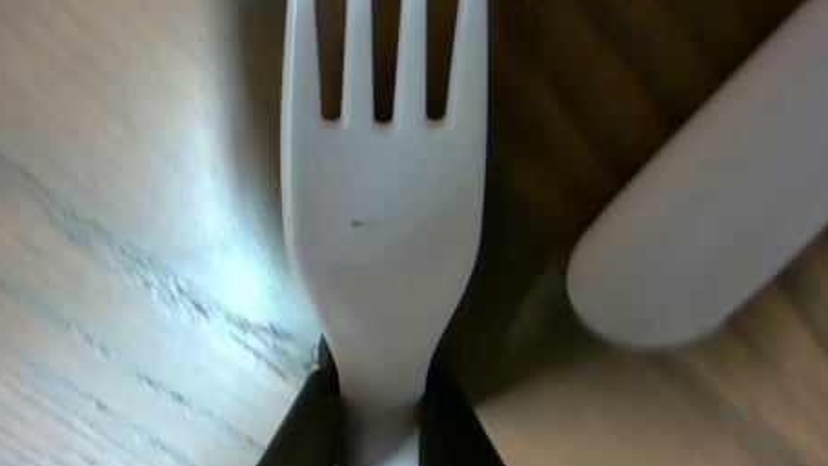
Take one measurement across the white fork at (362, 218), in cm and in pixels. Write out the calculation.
True size ≈ 2.5 cm
Edges: (284, 218), (481, 218)
Size in the image = 481 − 284 = 197 px
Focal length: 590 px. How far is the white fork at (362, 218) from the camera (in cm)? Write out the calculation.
Depth = focal length × true size ÷ size in the image = 590 × 2.5 ÷ 197 = 7.5 cm
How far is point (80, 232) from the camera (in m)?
0.09
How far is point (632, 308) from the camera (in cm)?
7.9
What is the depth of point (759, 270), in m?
0.07
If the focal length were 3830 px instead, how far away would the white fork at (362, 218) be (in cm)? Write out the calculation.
Depth = focal length × true size ÷ size in the image = 3830 × 2.5 ÷ 197 = 48.6 cm
